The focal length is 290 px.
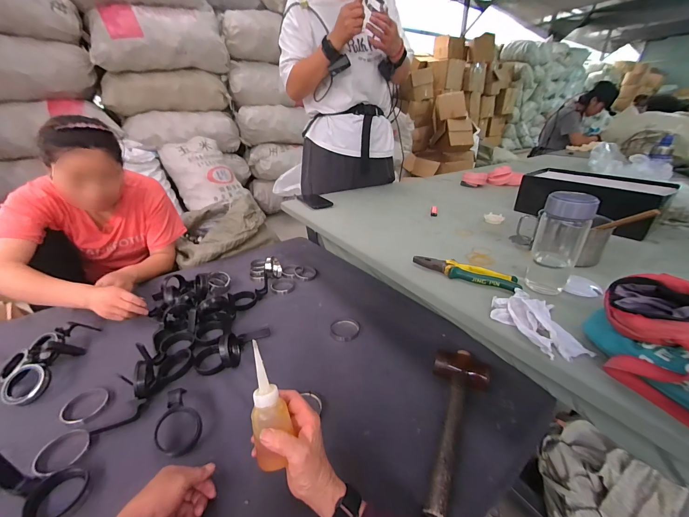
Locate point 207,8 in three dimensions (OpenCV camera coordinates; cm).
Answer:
(-97.4, -177.5, 209.0)

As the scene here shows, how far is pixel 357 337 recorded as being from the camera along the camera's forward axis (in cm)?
69.5

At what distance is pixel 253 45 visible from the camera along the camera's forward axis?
2284 mm

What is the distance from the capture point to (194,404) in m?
0.549

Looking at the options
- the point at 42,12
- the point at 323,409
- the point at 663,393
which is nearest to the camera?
the point at 663,393

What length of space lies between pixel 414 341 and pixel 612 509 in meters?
0.460

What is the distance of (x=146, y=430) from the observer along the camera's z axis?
1.674 ft

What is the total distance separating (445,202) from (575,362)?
73.2 centimetres

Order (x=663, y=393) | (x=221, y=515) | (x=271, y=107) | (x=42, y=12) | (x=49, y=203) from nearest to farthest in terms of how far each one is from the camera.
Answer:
(x=663, y=393) → (x=221, y=515) → (x=49, y=203) → (x=42, y=12) → (x=271, y=107)

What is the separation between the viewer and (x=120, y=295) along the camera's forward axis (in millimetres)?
686

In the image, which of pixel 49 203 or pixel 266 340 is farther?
pixel 49 203

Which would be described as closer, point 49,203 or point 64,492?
point 64,492

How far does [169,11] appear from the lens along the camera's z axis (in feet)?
6.350

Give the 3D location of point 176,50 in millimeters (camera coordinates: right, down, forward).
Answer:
(-1121, -1388, 1964)

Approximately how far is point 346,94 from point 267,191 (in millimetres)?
1722

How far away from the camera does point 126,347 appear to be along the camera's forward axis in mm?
695

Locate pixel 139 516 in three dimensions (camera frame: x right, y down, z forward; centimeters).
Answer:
(-23.3, 29.3, 33.5)

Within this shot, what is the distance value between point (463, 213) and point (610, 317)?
0.611 meters

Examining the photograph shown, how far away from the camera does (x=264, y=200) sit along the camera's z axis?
8.383ft

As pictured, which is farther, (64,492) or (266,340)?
(266,340)

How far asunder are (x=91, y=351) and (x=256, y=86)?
2.238 metres

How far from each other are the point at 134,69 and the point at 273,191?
1188 millimetres

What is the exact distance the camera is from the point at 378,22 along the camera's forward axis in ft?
2.600
